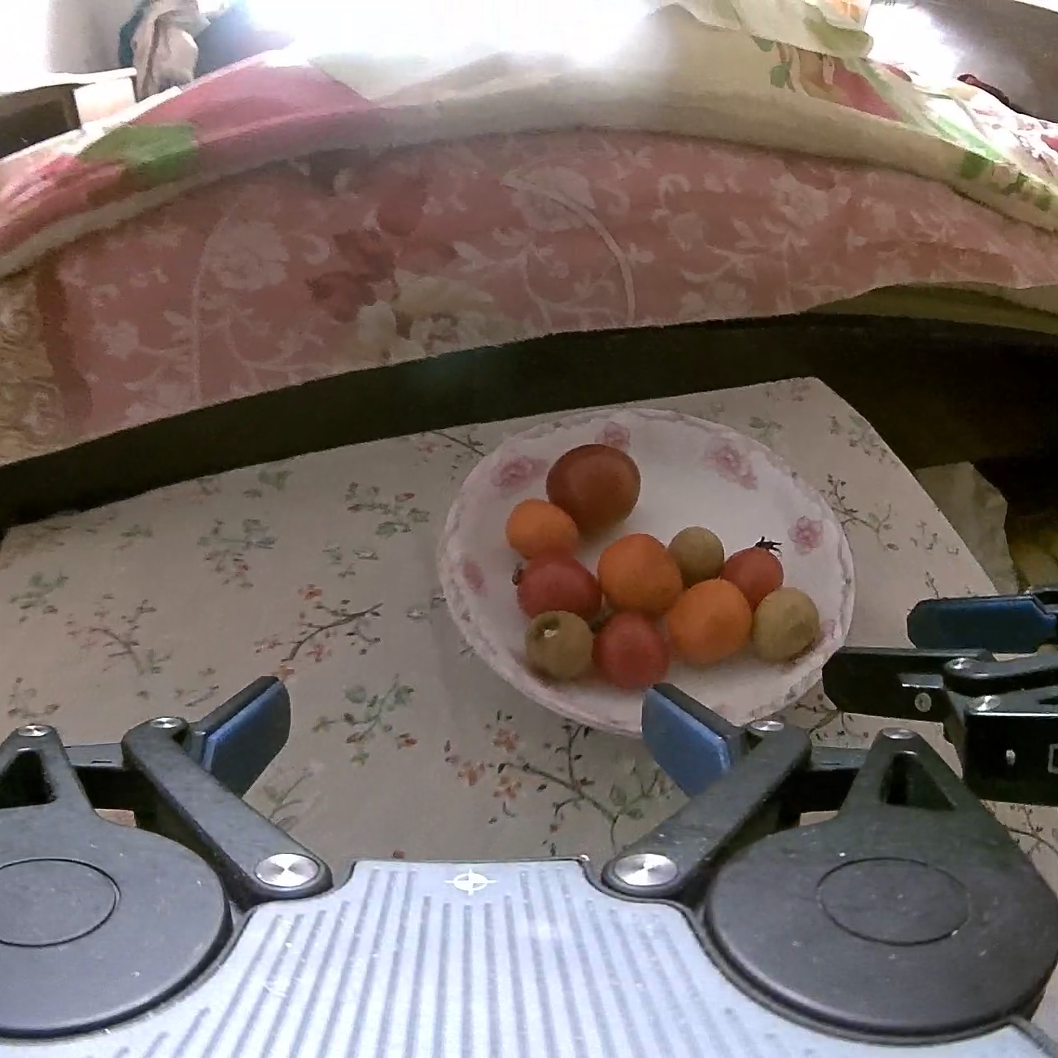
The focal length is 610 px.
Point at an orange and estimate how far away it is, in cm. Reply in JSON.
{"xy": [640, 578], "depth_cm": 23.7}
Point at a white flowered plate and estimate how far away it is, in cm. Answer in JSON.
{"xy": [708, 475], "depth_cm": 29.9}
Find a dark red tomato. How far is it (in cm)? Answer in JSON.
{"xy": [758, 570], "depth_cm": 23.2}
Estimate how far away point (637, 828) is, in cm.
20.3
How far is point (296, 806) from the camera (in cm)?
21.6
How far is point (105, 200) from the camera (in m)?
0.238
